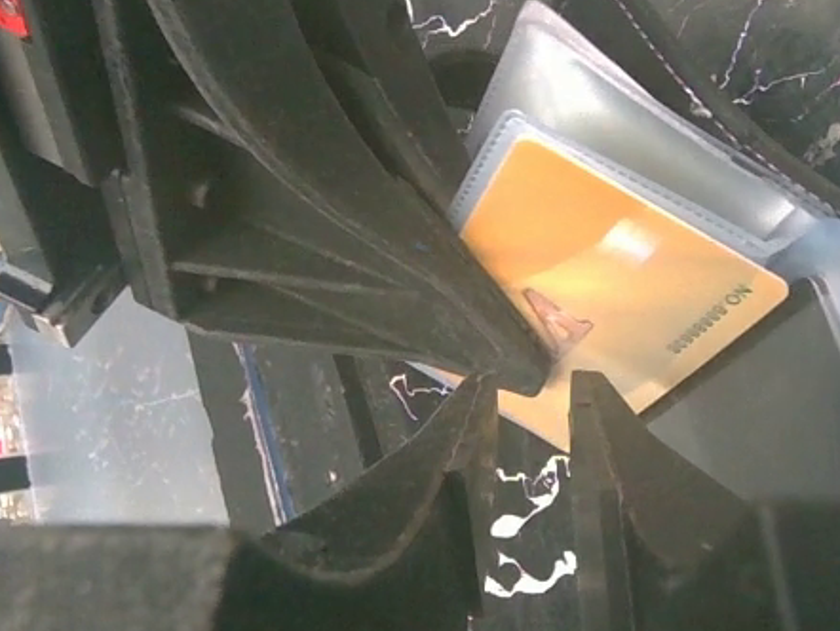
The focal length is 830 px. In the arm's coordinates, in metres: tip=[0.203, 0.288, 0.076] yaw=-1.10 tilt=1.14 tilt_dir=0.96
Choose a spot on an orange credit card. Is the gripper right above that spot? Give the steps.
Orange credit card: pixel (639, 295)
Where the gripper would land: (724, 371)
Offset right in the picture ≈ 0.012 m (measured parallel to the ground, though from here the point appears left of the landing spot)
Offset up in the picture ≈ 0.016 m
Picture right, in the arm's axes = (cos(yaw), sin(yaw)) = (cos(-1.10), sin(-1.10)) = (0.454, -0.891)
Picture up, in the arm's axes = (-sin(yaw), cos(yaw)) = (0.891, 0.454)
Move = offset right × picture right + offset up × picture up = 0.012 × (0.454, -0.891) + 0.016 × (0.891, 0.454) = (0.020, -0.003) m
Goal = tip + move = (0.203, 0.288) + (0.020, -0.003) = (0.223, 0.285) m
Length of the move = √(0.020² + (-0.003)²) = 0.02022 m
Lined up (within 0.02 m)? 0.02022 ≥ 0.02, so no
